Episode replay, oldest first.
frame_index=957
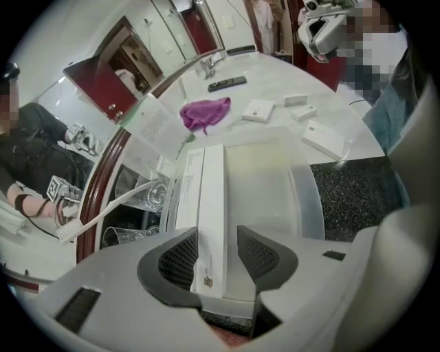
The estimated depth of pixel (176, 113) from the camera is 0.343 m.
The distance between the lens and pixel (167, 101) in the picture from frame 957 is 0.295 m.
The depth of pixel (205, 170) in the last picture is 0.137 m.
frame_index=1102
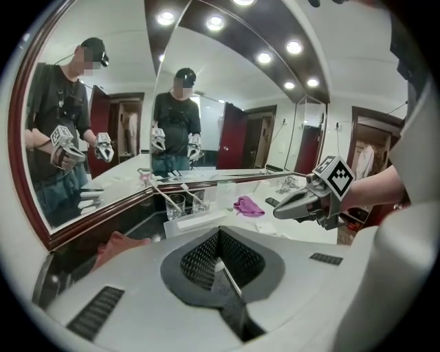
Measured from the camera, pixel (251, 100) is 1.868 m away.
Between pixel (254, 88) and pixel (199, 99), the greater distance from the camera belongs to pixel (199, 99).
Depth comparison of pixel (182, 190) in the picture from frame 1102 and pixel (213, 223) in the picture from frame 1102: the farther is pixel (182, 190) in the picture from frame 1102.
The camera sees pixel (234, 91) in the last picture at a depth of 1.634 m.
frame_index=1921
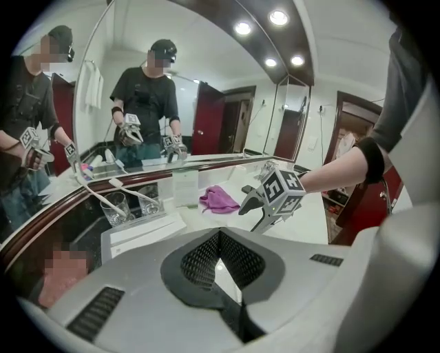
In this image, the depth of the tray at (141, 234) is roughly 0.189 m.
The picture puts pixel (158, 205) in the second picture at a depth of 0.399 m.
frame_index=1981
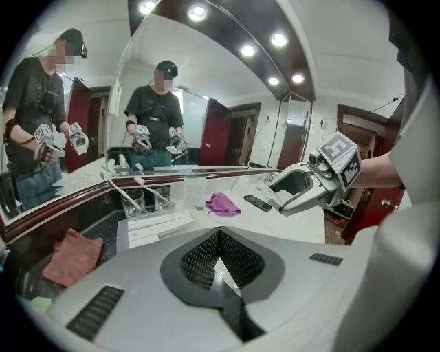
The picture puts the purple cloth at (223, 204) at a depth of 0.459 m.
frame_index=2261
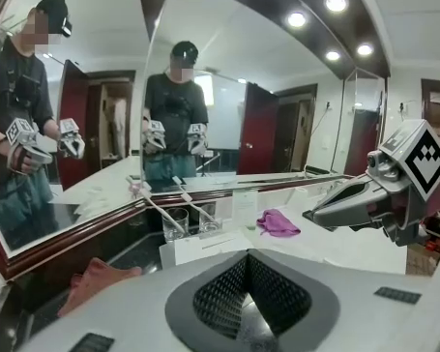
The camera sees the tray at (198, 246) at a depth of 0.344 m.
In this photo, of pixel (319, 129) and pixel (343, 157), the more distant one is pixel (319, 129).
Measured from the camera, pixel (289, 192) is 0.697 m away.
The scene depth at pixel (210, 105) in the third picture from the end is 1.640 m.
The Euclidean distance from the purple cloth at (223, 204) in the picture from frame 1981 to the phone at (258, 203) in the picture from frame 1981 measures 0.238 m.
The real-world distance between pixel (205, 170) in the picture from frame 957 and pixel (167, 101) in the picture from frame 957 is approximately 0.329 m.
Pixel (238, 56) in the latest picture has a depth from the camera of 1.489 m.
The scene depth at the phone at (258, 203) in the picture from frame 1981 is 0.563 m.
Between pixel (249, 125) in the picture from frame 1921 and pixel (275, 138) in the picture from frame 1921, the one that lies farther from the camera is pixel (249, 125) in the picture from frame 1921.
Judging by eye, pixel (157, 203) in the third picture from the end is 0.319 m from the camera.
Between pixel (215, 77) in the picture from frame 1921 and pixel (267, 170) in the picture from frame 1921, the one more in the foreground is pixel (267, 170) in the picture from frame 1921.
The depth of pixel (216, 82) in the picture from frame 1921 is 1.671 m.
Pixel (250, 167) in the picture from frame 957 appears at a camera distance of 0.130 m.
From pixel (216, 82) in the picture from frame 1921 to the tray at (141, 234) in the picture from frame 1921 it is 2.536 m.
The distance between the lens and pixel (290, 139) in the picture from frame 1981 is 1.246 m.
